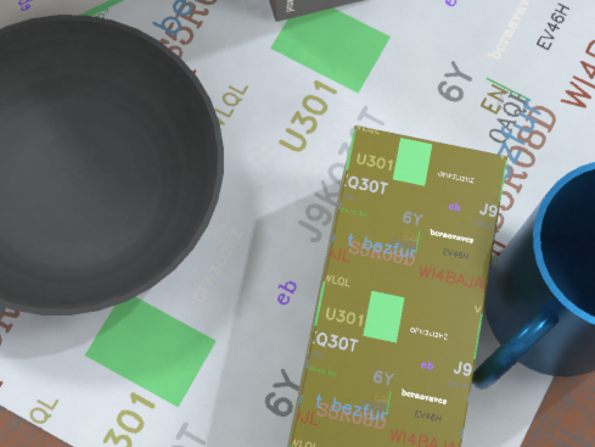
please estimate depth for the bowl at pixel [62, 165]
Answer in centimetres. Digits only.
60.0
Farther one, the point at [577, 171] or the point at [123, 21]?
point at [123, 21]
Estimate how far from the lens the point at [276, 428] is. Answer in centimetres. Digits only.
56.9
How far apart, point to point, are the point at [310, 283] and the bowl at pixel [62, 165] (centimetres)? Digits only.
13.8
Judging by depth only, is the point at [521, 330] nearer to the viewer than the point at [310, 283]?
yes
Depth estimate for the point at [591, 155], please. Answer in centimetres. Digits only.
62.0
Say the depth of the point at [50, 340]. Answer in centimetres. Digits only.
57.7
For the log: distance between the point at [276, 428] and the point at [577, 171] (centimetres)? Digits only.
18.6
